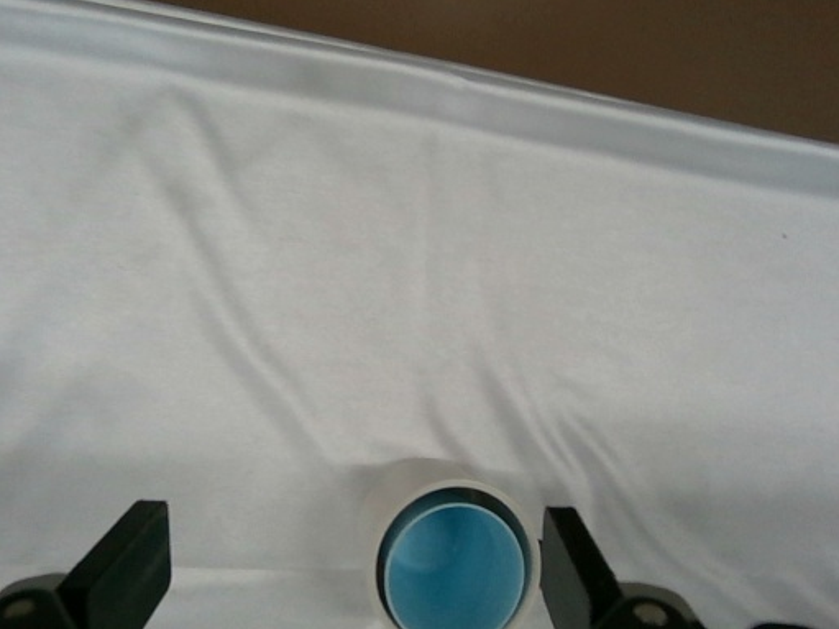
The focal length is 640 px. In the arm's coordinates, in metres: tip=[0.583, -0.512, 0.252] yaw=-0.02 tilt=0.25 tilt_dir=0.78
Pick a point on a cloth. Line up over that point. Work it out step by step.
Cloth: at (219, 266)
Where the gripper would land: (316, 425)
Error right in the image ≈ -0.062 m
Error up in the image ≈ 0.104 m
Image right, in the arm's axes = (cos(yaw), sin(yaw)) = (cos(-0.02), sin(-0.02)) = (1.000, -0.020)
Image up, in the arm's axes = (-sin(yaw), cos(yaw)) = (0.020, 1.000)
Move = error right × image right + error up × image up = -0.062 × (1.000, -0.020) + 0.104 × (0.020, 1.000) = (-0.060, 0.105) m
Target = tip + move = (0.583, -0.512) + (-0.060, 0.105) = (0.523, -0.407) m
Length of the move = √((-0.060)² + 0.105²) = 0.121 m
Lined up before moving (within 0.02 m)? 0.121 ≥ 0.02, so no
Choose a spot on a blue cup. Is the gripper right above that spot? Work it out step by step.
Blue cup: at (452, 554)
Where the gripper would land: (316, 425)
Error right in the image ≈ 0.086 m
Error up in the image ≈ -0.084 m
Image right, in the arm's axes = (cos(yaw), sin(yaw)) = (cos(-0.02), sin(-0.02)) = (1.000, -0.020)
Image up, in the arm's axes = (-sin(yaw), cos(yaw)) = (0.020, 1.000)
Move = error right × image right + error up × image up = 0.086 × (1.000, -0.020) + (-0.084) × (0.020, 1.000) = (0.084, -0.086) m
Target = tip + move = (0.583, -0.512) + (0.084, -0.086) = (0.667, -0.598) m
Length of the move = √(0.084² + (-0.086)²) = 0.120 m
Lined up (within 0.02 m)? 0.120 ≥ 0.02, so no
